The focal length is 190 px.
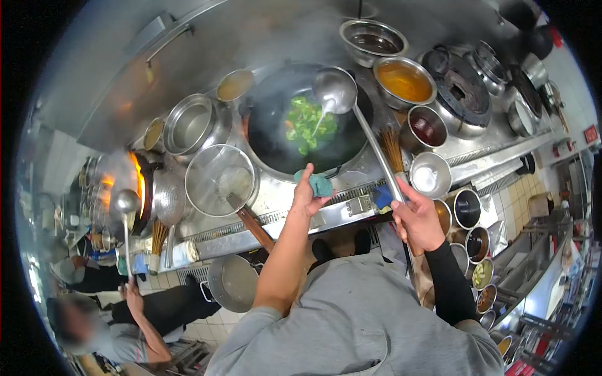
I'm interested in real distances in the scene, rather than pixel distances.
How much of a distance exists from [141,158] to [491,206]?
8.255 ft

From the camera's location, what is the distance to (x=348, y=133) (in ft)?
2.177

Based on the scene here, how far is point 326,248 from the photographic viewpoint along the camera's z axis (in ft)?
4.805

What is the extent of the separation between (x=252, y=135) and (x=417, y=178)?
2.163 feet

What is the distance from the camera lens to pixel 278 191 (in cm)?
78.9

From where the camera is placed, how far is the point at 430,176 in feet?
2.194

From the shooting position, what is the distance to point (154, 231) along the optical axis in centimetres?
73.8

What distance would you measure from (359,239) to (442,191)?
916 millimetres

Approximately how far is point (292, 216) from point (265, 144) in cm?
32.5

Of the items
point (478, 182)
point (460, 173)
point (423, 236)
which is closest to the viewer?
point (423, 236)

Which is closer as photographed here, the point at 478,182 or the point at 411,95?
the point at 411,95

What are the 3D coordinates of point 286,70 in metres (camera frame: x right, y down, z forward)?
(-0.103, -0.520, 0.661)

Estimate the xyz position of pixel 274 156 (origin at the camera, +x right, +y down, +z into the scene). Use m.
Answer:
(-0.129, -0.143, 0.661)

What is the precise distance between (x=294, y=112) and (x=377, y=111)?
375 mm

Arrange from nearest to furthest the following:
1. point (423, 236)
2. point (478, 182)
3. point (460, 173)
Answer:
point (423, 236), point (460, 173), point (478, 182)

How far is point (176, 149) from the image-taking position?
0.794 metres

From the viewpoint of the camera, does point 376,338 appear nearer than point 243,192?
Yes

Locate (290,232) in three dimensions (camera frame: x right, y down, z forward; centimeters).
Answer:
(-4.9, 8.4, 45.2)

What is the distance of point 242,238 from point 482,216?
1617 mm

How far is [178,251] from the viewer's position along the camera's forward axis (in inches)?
26.48

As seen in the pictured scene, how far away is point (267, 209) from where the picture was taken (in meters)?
0.776

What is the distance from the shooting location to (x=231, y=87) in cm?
76.5

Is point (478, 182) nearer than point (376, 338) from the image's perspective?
No
